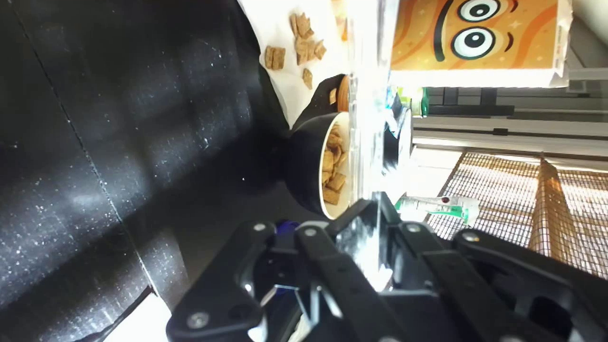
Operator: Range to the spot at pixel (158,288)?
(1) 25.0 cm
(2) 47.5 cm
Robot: 1
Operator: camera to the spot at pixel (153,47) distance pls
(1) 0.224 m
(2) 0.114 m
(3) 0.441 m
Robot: 1
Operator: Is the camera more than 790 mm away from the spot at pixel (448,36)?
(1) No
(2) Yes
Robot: 1
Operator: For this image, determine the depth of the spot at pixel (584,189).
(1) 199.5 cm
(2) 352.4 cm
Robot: 1
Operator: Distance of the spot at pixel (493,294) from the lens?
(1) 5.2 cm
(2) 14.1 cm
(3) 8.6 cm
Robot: 3
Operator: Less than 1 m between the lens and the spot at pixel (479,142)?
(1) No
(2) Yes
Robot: 1
